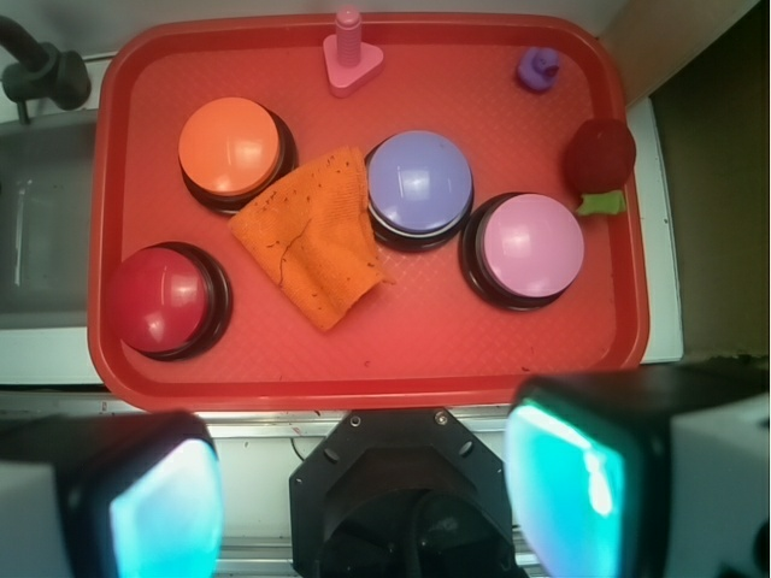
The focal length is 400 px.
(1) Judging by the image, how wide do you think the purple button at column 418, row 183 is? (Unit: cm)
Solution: I'd put it at 6.8 cm.
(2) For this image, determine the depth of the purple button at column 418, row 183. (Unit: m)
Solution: Around 0.258 m.
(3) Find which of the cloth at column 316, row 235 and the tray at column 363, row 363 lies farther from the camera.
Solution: It's the tray.
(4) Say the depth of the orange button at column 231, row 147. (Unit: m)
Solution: It's roughly 0.250 m from the lens.
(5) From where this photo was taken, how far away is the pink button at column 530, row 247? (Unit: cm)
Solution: I'd say 25.5 cm.
